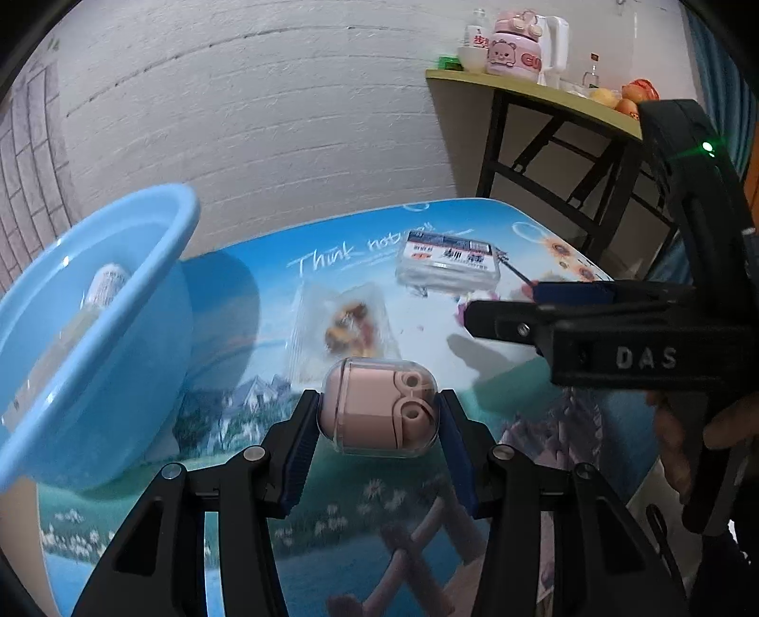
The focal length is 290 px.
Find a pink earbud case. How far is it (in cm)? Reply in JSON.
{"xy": [377, 413], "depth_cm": 10.2}
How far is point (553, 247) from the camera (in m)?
0.287
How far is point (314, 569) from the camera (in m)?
0.092
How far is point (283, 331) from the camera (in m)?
0.191
